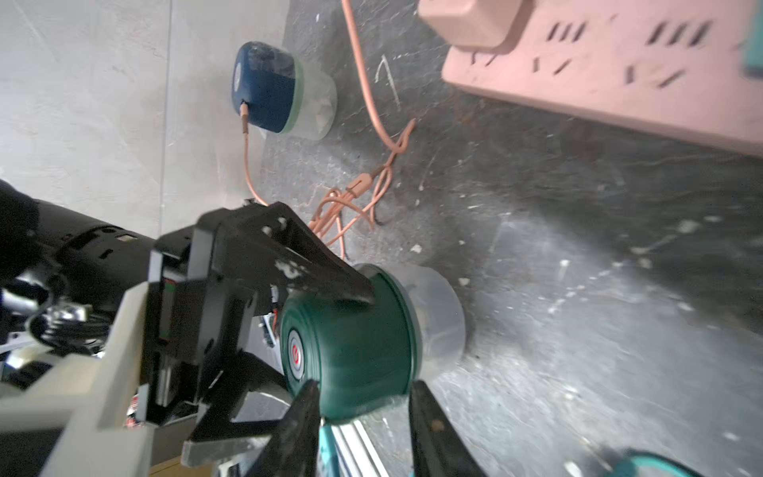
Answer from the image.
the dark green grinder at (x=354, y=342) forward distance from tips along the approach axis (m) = 0.04
